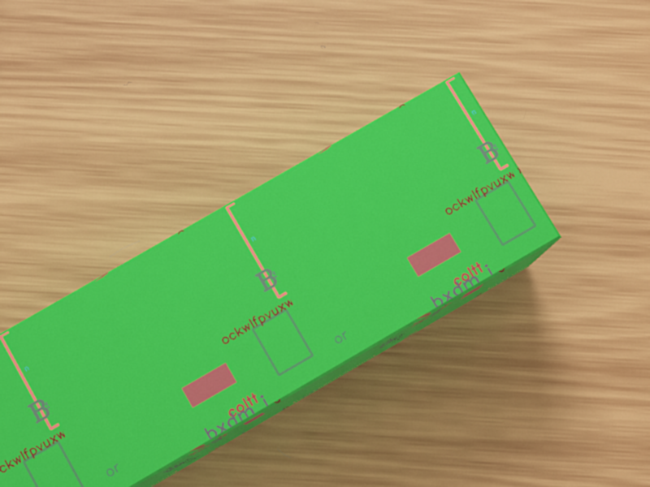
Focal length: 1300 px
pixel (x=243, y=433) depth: 47.6 cm.
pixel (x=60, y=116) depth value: 49.8 cm.
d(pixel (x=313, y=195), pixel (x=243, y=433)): 10.6 cm.
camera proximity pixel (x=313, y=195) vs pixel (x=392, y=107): Pixel (x=313, y=195).
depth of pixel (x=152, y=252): 41.6 cm.
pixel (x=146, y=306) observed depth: 41.3 cm.
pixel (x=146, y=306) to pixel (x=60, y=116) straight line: 11.8 cm.
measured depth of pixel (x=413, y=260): 41.5 cm.
